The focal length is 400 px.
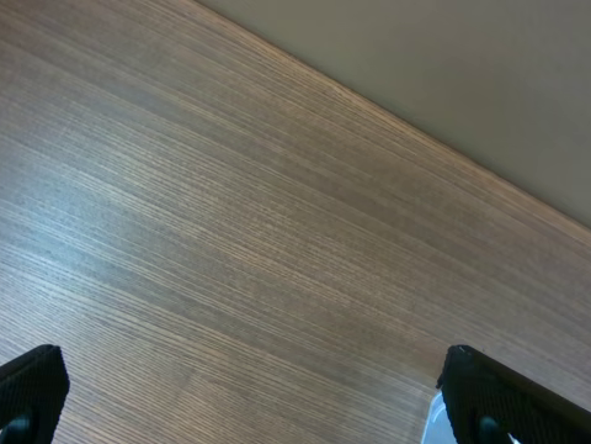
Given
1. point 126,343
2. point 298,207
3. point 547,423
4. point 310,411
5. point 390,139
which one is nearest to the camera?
point 547,423

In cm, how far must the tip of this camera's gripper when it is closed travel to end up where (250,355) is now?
22.3

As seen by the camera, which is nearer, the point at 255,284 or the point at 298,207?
the point at 255,284

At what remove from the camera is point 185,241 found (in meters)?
0.312

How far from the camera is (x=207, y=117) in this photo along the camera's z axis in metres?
0.342

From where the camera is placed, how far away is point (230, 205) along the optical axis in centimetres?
32.9

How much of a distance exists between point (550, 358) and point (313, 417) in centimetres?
22.5

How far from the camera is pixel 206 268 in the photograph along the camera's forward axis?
31.1 centimetres

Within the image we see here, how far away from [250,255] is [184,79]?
16.6cm

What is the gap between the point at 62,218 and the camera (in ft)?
0.956

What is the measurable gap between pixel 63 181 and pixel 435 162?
328 mm

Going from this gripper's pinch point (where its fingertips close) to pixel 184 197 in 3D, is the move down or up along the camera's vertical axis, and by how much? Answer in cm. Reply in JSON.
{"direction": "up", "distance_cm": 5.4}

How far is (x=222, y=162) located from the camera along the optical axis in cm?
33.6

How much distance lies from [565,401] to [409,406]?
28.8 cm

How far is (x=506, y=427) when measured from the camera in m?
0.076

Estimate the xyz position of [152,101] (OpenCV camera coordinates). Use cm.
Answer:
(-12.3, -10.3, 33.2)

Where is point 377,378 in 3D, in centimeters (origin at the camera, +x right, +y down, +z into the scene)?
(6.5, 12.5, 32.7)

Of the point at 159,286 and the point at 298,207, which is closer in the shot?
the point at 159,286

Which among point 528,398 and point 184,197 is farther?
point 184,197

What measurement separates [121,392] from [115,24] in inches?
12.10

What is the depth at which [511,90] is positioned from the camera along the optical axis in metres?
0.313

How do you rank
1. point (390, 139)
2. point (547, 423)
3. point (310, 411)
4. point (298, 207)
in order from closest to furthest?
point (547, 423)
point (310, 411)
point (298, 207)
point (390, 139)

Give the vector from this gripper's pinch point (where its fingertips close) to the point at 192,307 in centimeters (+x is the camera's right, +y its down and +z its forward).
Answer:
(-7.0, 3.2, 20.7)

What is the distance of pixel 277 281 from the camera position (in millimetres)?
324

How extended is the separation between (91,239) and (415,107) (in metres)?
0.299

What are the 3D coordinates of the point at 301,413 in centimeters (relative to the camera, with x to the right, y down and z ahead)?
(0.4, 14.6, 30.5)

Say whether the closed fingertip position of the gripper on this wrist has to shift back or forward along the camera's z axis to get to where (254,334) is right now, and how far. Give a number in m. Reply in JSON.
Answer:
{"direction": "forward", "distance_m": 0.215}
